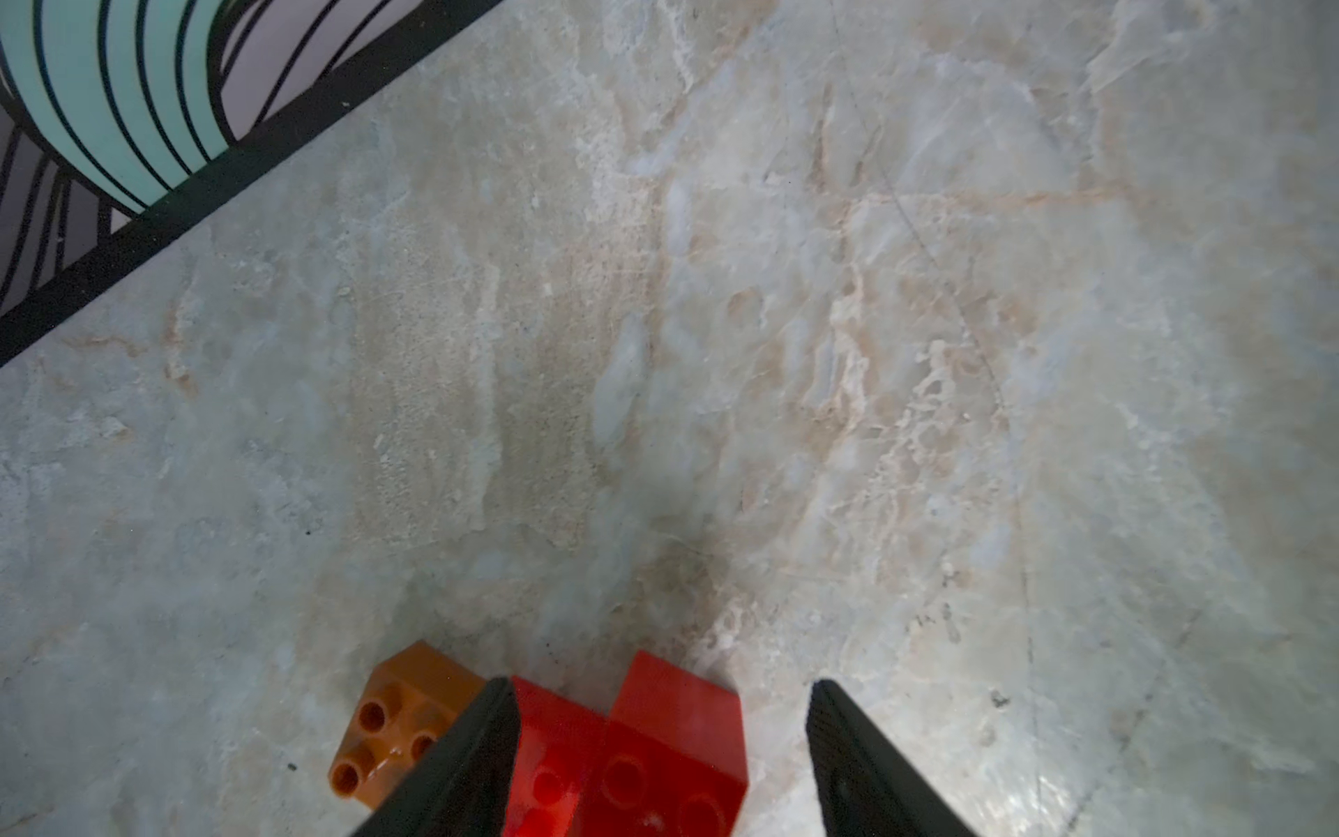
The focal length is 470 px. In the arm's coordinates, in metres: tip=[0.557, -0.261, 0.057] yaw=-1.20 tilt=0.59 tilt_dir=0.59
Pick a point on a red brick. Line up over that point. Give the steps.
Red brick: pixel (651, 768)
Where the gripper would land: (682, 627)
Gap right in the image ≈ -0.003 m
Gap up in the image ≈ -0.017 m
Image right, in the arm's axes = (cos(yaw), sin(yaw)) = (cos(-1.20), sin(-1.20)) = (0.362, -0.932)
Image up, in the arm's axes = (-sin(yaw), cos(yaw)) = (0.932, 0.362)
Move = gap right · image right + gap up · image up = -0.003 · (0.362, -0.932) + (-0.017) · (0.932, 0.362) = (-0.017, -0.003) m
New position = tip + move = (0.557, -0.261) + (-0.017, -0.003) = (0.540, -0.264) m
Distance to move = √((-0.017)² + (-0.003)²) = 0.017 m
Already lined up (within 0.02 m)? 0.017 < 0.02, so yes
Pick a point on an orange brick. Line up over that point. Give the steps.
Orange brick: pixel (391, 723)
Where the gripper would land: (682, 627)
Gap right in the image ≈ -0.076 m
Gap up in the image ≈ -0.021 m
Image right, in the arm's axes = (cos(yaw), sin(yaw)) = (cos(-1.20), sin(-1.20)) = (0.362, -0.932)
Image up, in the arm's axes = (-sin(yaw), cos(yaw)) = (0.932, 0.362)
Move = gap right · image right + gap up · image up = -0.076 · (0.362, -0.932) + (-0.021) · (0.932, 0.362) = (-0.047, 0.063) m
New position = tip + move = (0.557, -0.261) + (-0.047, 0.063) = (0.510, -0.198) m
Distance to move = √((-0.047)² + 0.063²) = 0.079 m
Already lined up (within 0.02 m)? 0.079 ≥ 0.02, so no
